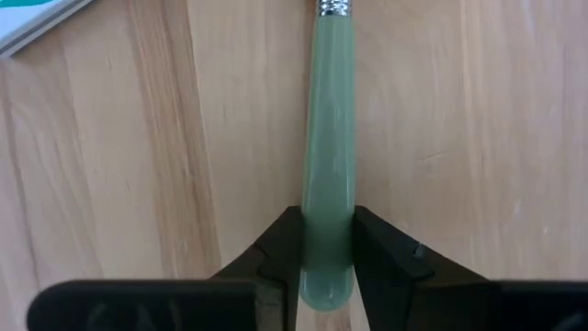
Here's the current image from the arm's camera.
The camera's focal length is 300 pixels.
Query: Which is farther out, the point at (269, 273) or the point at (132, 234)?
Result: the point at (132, 234)
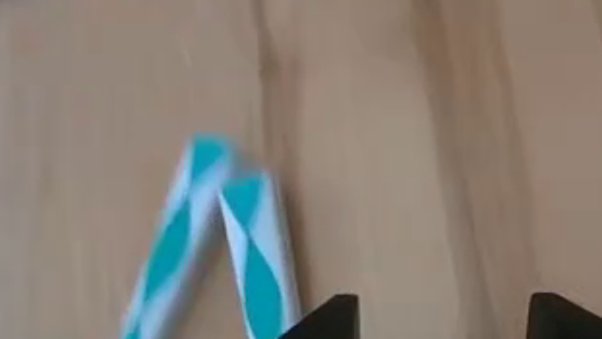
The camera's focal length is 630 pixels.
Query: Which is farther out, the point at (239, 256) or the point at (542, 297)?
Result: the point at (239, 256)
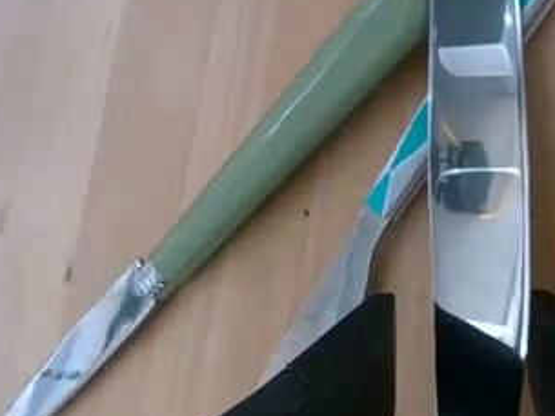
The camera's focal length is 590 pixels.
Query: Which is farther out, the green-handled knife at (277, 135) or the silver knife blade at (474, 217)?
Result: the green-handled knife
